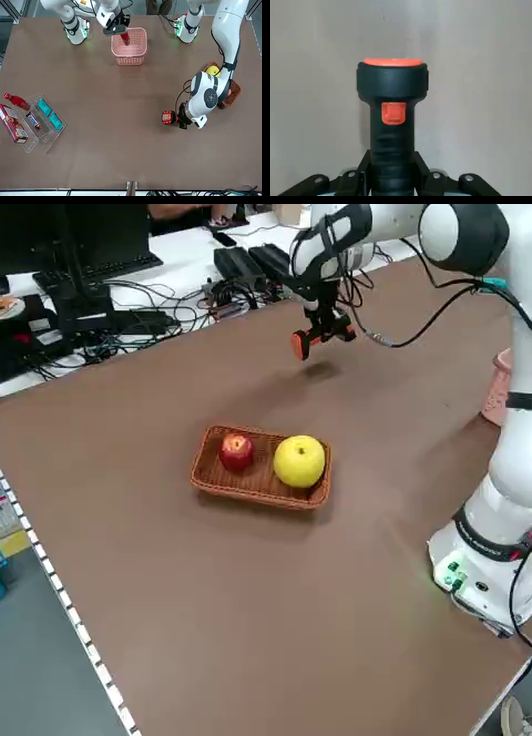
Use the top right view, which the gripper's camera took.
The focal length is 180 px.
distance the point at (352, 0) and the scanner @ (393, 93)
(Unit: cm) A rough figure will do. Format: JSON
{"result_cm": 17}
Is it the scanner @ (393, 93) or the point at (500, 46) that's closer to the camera? Format: JSON
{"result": "scanner @ (393, 93)"}
Estimate the camera's range to the point at (352, 0). (Unit: cm) A rough figure will do. Format: JSON
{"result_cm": 22}
Work out how far the point at (524, 190) is from the camera's viewpoint. (Unit: cm) A rough figure will do. Format: JSON
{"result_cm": 27}
How far off is the point at (333, 66) from whoever took this picture? (Unit: cm) A rough figure will do. Format: JSON
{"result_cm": 24}
Compare the point at (437, 54) with the point at (361, 65): which one is closer to the camera? Format: JSON
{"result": "point at (361, 65)"}
How far into the scene is the point at (475, 14), counting from the camera? (Unit: cm) A rough figure will do. Format: JSON
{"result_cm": 22}
What's the spatial distance between the point at (524, 190) and the point at (437, 54)? (Unit: cm) A rough figure will do. Format: JSON
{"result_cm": 24}
